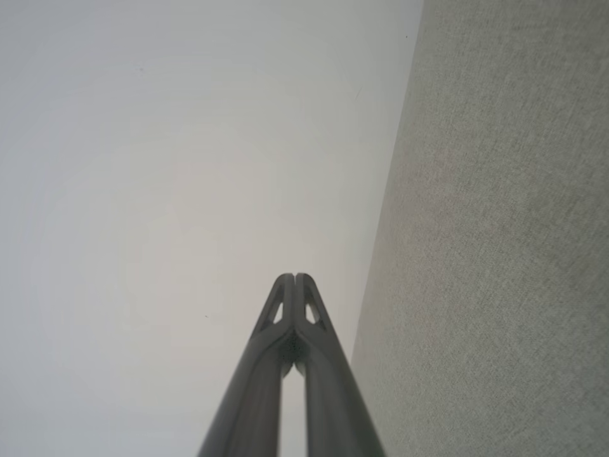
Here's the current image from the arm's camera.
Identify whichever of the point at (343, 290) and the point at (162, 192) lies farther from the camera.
the point at (343, 290)
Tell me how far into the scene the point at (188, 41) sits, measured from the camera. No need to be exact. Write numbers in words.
forty-five centimetres
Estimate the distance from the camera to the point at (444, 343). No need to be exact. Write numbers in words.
twenty-three centimetres
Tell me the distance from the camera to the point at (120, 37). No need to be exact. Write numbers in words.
forty-three centimetres
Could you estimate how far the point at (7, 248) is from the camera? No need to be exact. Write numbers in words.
fifty-four centimetres
